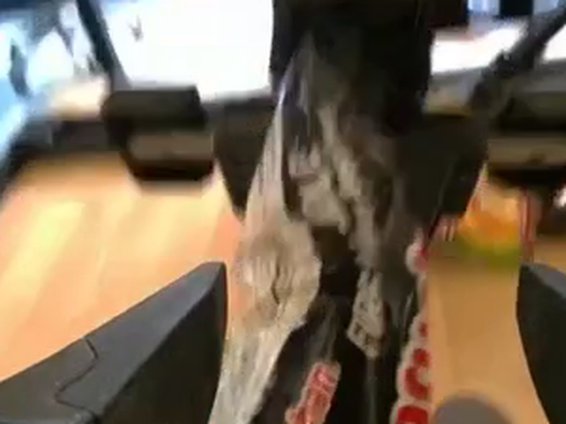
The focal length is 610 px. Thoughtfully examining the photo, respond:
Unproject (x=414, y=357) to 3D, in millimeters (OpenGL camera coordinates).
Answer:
(28, -31, -130)

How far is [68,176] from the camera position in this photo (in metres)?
0.665

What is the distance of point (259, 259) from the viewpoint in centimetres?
14.5

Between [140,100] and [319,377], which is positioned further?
[140,100]

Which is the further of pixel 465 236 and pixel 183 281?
pixel 465 236

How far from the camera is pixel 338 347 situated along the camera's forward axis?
130 millimetres

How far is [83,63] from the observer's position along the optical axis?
308.0cm

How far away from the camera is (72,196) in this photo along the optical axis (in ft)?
2.084

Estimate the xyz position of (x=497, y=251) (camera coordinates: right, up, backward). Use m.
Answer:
(0.158, -0.029, -0.443)

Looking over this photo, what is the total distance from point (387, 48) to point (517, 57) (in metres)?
0.405

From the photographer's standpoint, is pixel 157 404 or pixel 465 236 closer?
pixel 157 404

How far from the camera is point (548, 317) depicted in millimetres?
93

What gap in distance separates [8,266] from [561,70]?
1.874 ft

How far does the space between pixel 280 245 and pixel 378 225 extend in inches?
0.90

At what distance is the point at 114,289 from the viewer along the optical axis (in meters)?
0.520

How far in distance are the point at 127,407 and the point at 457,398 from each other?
25.4 centimetres

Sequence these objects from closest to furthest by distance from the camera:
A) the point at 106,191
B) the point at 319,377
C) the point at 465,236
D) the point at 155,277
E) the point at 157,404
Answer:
the point at 157,404 < the point at 319,377 < the point at 465,236 < the point at 155,277 < the point at 106,191

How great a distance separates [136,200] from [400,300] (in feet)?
1.660

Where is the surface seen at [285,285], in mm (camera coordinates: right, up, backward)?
(1, -16, -138)

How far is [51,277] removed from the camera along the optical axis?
545mm

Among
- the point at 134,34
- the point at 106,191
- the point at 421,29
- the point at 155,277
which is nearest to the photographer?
the point at 421,29

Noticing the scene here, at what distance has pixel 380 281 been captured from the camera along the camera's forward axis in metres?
0.133

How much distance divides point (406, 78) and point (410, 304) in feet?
0.391
